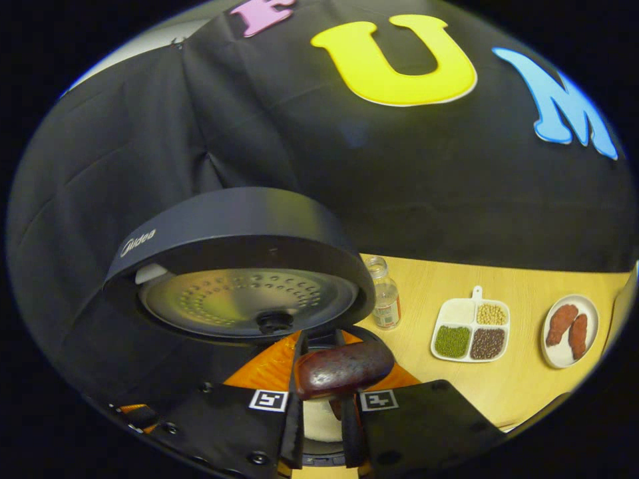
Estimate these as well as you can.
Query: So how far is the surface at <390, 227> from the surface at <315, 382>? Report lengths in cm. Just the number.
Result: 54.9
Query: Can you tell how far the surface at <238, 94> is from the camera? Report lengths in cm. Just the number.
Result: 44.8
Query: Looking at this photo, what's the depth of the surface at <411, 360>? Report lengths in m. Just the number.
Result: 0.324
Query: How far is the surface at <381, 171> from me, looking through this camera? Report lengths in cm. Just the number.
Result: 48.2
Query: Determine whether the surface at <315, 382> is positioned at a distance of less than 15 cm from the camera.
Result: Yes
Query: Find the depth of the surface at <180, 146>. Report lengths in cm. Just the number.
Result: 58.5
